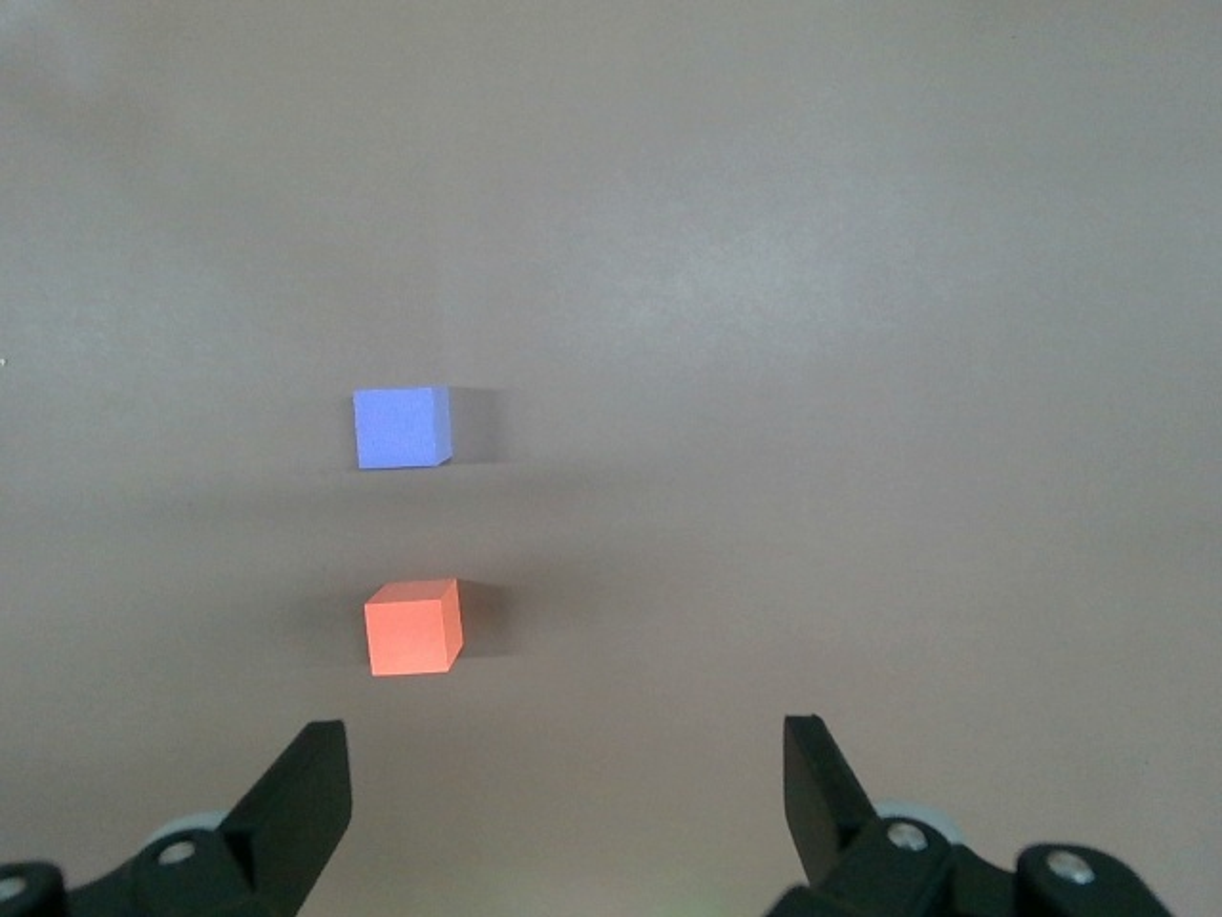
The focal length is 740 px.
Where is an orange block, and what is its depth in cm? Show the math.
Location: (413, 621)
Endpoints: (368, 631), (461, 624)
Apparent span = sqrt((461 - 368)^2 + (631 - 624)^2) = 93 px
Actual span: about 7.5 cm
Distance = focal length * actual span / apparent span = 740 * 7.5 / 93 = 59.7 cm
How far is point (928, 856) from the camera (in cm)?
10.0
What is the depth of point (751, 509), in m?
0.629
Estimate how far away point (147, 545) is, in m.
0.638
